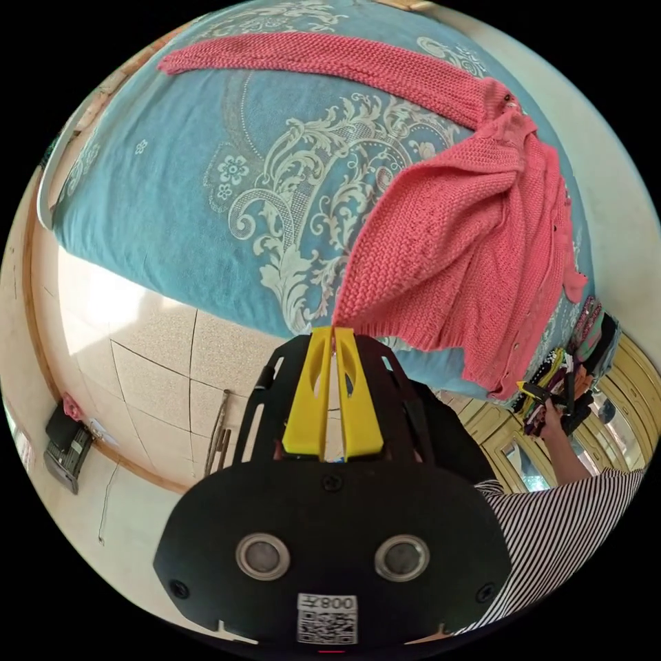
distance from camera to pixel [313, 235] (mm): 226
lens-to-pixel [189, 281] distance (mm): 219
less depth (pixel [234, 352] vs pixel [301, 281]): pixel [301, 281]
distance from camera to pixel [217, 207] (mm): 184
